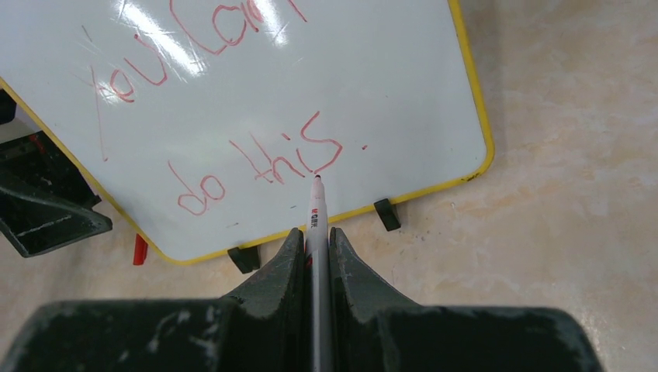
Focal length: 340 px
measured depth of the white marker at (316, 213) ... 15.6 centimeters
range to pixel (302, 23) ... 22.4 centimeters
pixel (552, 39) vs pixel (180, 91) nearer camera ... Pixel (180, 91)
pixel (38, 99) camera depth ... 28.0 centimeters
